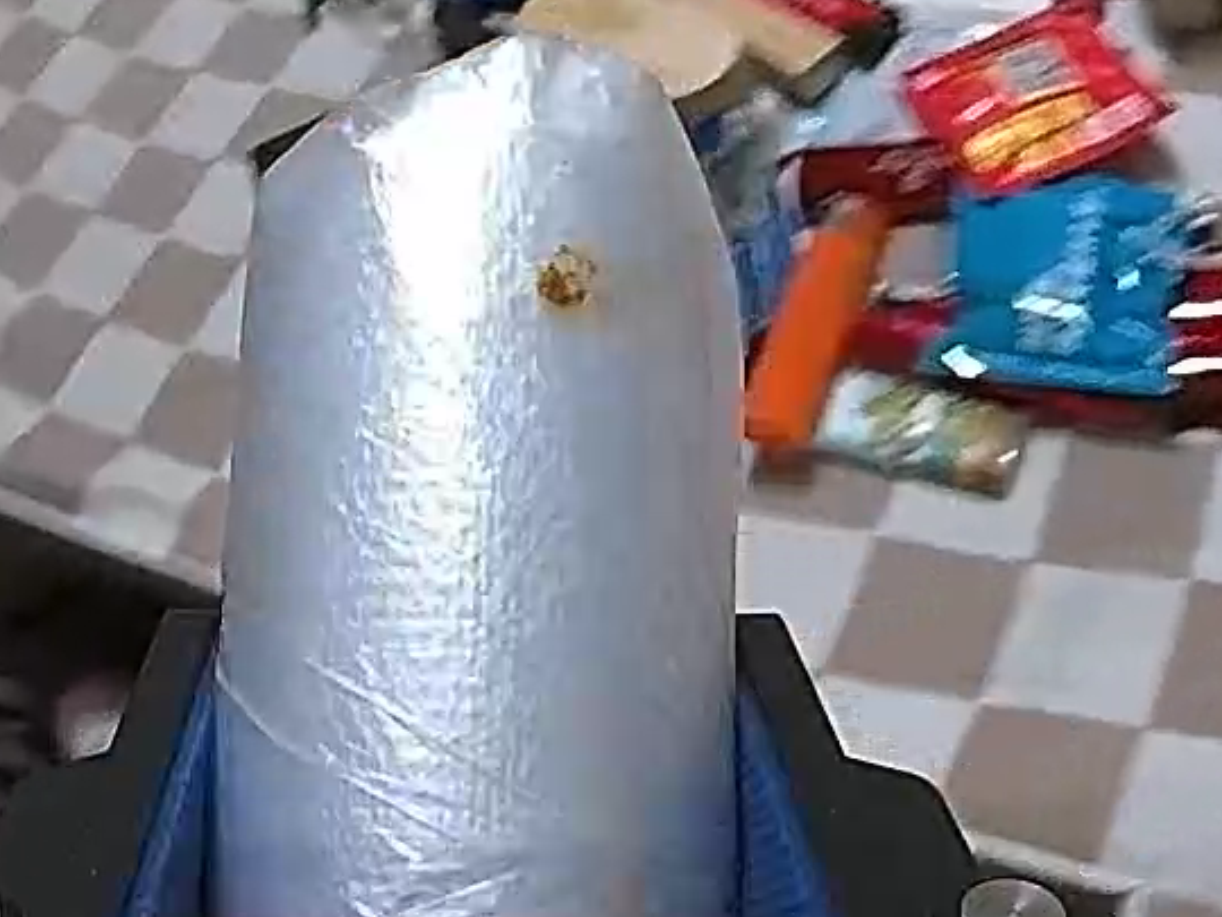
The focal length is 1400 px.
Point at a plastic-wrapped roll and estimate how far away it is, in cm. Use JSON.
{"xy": [483, 512], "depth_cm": 9.6}
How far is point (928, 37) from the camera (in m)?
0.41
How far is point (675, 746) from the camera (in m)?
0.10
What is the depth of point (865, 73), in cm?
41.7
